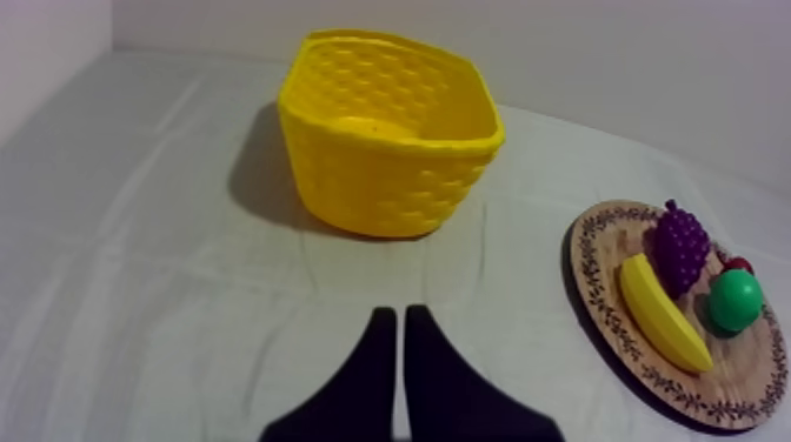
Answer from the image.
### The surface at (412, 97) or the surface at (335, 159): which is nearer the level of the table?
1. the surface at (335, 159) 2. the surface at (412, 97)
2

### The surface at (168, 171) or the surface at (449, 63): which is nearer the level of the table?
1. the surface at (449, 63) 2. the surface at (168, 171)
2

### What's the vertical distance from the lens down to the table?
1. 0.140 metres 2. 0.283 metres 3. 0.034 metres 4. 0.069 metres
2

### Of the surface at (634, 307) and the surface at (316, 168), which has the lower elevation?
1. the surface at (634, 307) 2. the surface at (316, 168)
1

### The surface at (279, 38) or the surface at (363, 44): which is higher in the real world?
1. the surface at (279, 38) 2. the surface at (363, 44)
2

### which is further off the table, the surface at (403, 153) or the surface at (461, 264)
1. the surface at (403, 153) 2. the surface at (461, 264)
1

